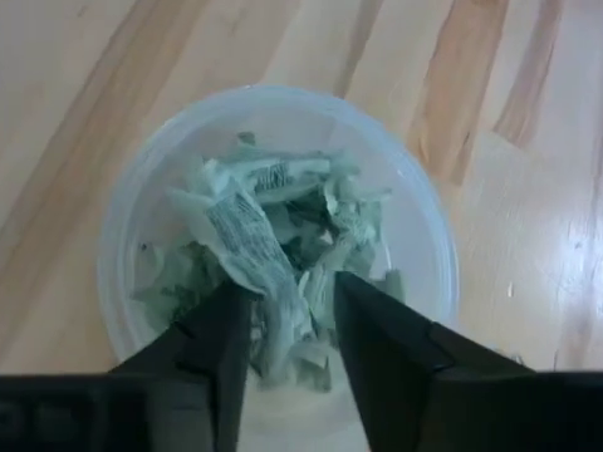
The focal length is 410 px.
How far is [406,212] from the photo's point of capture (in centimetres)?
13.7

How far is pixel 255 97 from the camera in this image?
12.2 centimetres

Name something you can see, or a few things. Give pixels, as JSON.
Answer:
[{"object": "clear plastic cup", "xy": [130, 239]}]

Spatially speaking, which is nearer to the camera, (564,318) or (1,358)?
(1,358)

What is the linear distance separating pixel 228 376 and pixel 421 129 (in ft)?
0.71

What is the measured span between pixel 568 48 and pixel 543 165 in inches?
4.14

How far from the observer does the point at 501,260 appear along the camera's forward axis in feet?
0.83

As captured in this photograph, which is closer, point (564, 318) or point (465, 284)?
point (465, 284)

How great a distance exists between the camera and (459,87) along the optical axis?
0.893 feet

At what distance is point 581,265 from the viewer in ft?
0.90

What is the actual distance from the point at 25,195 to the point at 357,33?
0.669 feet

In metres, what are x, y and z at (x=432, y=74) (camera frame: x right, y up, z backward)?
(0.082, 0.095, -0.266)

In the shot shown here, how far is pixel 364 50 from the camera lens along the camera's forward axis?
9.90 inches

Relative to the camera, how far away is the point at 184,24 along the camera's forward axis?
212 mm

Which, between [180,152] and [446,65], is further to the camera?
[446,65]

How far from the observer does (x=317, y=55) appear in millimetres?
238

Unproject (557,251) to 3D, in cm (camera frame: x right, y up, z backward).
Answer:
(15.8, -1.6, -27.0)

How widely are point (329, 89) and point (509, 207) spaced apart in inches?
5.21
